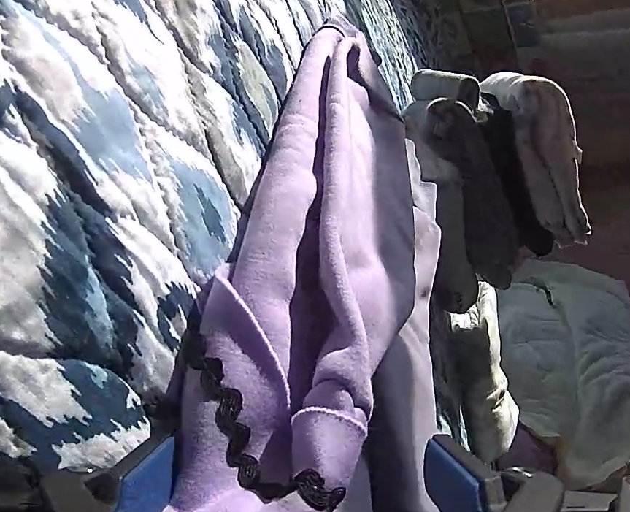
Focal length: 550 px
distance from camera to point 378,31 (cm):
74
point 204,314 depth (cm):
17
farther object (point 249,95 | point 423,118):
point 423,118
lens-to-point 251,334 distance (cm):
16
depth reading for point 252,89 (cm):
25
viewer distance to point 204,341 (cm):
16
